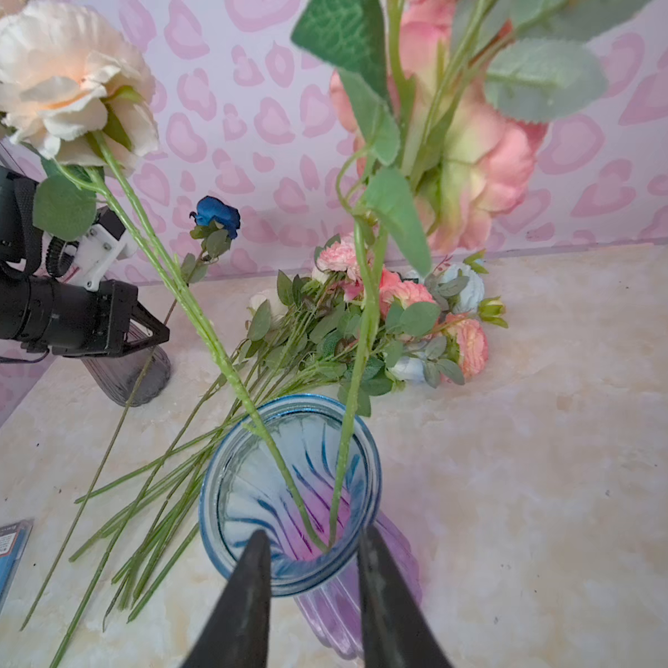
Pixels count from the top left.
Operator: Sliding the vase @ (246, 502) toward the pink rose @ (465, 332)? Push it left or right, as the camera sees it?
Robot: right
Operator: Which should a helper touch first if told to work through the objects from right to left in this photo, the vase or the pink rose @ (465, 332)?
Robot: the pink rose
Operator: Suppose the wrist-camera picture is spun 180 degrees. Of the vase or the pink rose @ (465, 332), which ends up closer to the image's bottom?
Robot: the pink rose
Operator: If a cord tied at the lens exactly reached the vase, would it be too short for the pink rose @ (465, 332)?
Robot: yes
